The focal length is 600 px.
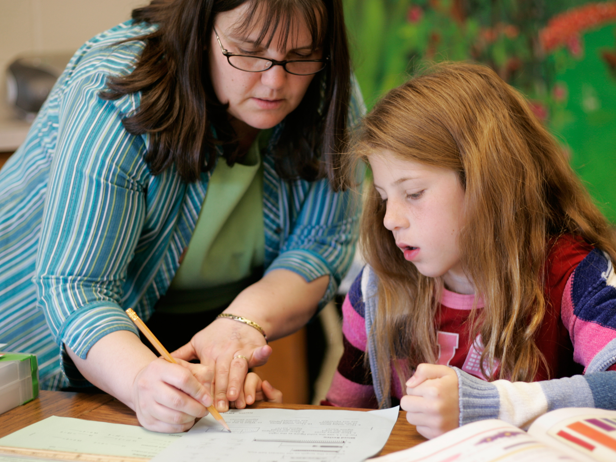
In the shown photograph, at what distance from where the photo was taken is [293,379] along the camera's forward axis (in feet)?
7.01

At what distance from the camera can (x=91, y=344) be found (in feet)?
2.62

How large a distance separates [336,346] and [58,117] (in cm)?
159

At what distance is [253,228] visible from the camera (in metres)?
1.12

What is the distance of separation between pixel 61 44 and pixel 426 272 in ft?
7.29

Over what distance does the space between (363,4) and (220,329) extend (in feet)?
5.88

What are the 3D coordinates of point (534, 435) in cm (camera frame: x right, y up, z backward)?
(22, -20, -59)

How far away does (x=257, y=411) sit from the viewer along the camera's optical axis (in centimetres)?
78

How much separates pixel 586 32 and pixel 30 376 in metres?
2.39

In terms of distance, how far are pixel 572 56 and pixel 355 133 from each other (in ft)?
5.97

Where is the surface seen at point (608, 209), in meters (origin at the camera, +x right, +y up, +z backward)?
(1.22, 0.09, -2.44)

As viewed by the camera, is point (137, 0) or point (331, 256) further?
point (137, 0)

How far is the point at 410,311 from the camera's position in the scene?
3.21ft

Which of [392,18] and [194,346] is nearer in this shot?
[194,346]

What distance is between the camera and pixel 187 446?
66 centimetres

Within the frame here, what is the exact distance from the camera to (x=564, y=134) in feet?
8.22

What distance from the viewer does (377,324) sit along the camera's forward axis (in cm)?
98

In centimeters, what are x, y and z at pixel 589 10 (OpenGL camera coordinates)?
(112, 88, -238)

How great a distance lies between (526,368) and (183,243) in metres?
0.58

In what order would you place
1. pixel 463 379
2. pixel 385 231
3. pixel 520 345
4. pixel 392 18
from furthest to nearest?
pixel 392 18 > pixel 385 231 > pixel 520 345 > pixel 463 379

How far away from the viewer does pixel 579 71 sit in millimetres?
2434

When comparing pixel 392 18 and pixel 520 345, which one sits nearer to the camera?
pixel 520 345

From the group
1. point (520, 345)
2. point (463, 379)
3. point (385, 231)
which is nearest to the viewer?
point (463, 379)
